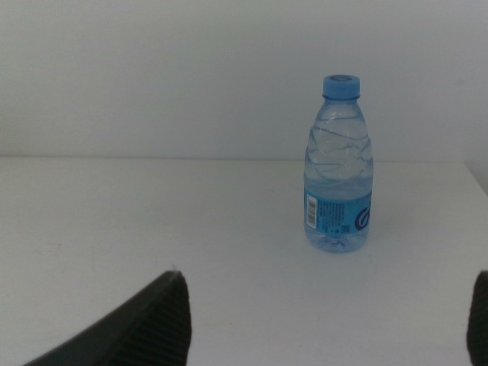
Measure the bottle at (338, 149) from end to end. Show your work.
Real span ≈ 16.5 cm
Edge pixels: (338, 75), (338, 251)
Span in the image = 251 − 75 = 176 px
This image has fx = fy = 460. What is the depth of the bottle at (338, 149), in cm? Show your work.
Distance = focal length × real span ÷ span in the image = 460 × 16.5 ÷ 176 = 43.1 cm
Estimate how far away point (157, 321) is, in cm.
9.5
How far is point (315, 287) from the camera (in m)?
0.402
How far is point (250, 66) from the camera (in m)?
0.595
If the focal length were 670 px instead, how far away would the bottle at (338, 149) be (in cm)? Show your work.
Distance = focal length × real span ÷ span in the image = 670 × 16.5 ÷ 176 = 62.8 cm
